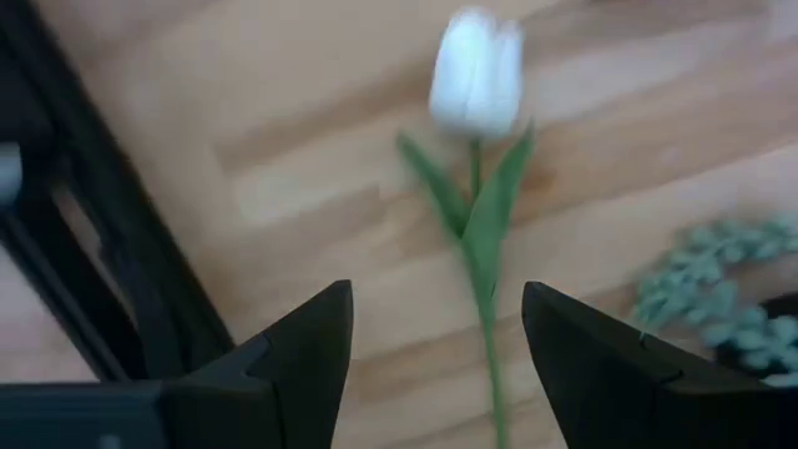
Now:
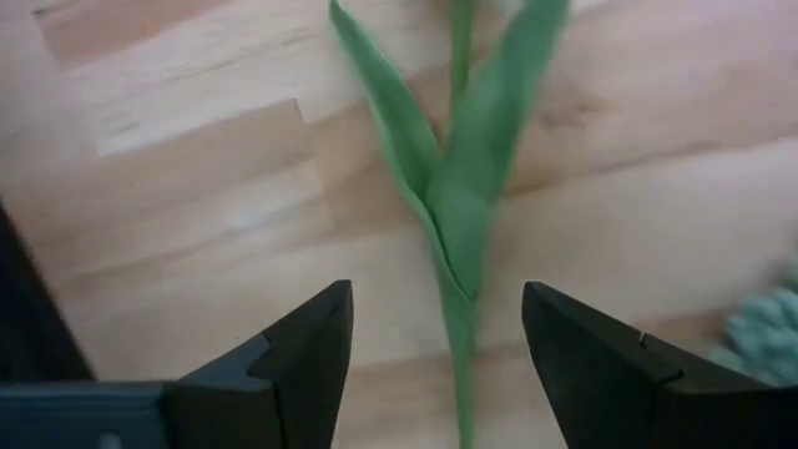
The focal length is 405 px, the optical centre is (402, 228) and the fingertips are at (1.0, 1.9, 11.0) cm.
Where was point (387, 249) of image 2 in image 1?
[439, 267]
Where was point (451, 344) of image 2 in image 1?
[481, 321]
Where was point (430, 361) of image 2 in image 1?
[470, 330]
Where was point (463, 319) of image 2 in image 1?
[487, 306]
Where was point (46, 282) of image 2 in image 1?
[214, 305]
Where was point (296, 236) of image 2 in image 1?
[378, 265]
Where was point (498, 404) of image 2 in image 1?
[513, 355]
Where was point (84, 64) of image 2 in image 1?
[242, 174]
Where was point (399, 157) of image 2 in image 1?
[444, 213]
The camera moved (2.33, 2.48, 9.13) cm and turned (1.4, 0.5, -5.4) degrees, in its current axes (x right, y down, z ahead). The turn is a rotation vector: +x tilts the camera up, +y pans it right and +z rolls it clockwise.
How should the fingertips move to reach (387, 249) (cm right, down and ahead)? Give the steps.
Match in image 1: (439, 267)
Lens distortion: small
Without the rotation = (439, 267) rotated by (-1.4, -0.5, 5.4) degrees = (431, 280)
Parallax in x = 431 − 387 = 44 px
Pixels from centre = 431 − 402 = 29 px
Depth = (focal length × move right − pixels from centre × move ahead) ÷ parallax = (405 × 2.33 − 29 × 9.13) ÷ 44 = (943.65 − 264.77) ÷ 44 = 678.88 ÷ 44 = 15.4 cm
Right of the camera = (x − centre x) × depth ÷ focal length = (387 − 402) × 15.4 ÷ 405 = -0.6 cm
Down from the camera = (y − centre y) × depth ÷ focal length = (249 − 228) × 15.4 ÷ 405 = 0.8 cm
Offset = (right, down, depth) − fingertips = (-0.6, 0.8, 15.4) − (1.0, 1.9, 11.0) = (-1.6, -1.1, 4.4) cm
Would closing now pinch that exact spot? no
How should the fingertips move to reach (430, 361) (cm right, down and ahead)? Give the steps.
Match in image 1: (470, 330)
Lens distortion: small
Without the rotation = (470, 330) rotated by (-1.4, -0.5, 5.4) degrees = (456, 346)
Parallax in x = 456 − 430 = 26 px
Pixels from centre = 456 − 402 = 54 px
Depth = (focal length × move right − pixels from centre × move ahead) ÷ parallax = (405 × 2.33 − 54 × 9.13) ÷ 26 = (943.65 − 493.02) ÷ 26 = 450.63 ÷ 26 = 17.3 cm
Right of the camera = (x − centre x) × depth ÷ focal length = (430 − 402) × 17.3 ÷ 405 = 1.2 cm
Down from the camera = (y − centre y) × depth ÷ focal length = (361 − 228) × 17.3 ÷ 405 = 5.7 cm
Offset = (right, down, depth) − fingertips = (1.2, 5.7, 17.3) − (1.0, 1.9, 11.0) = (0.2, 3.8, 6.3) cm
Would closing now pinch that exact spot? no
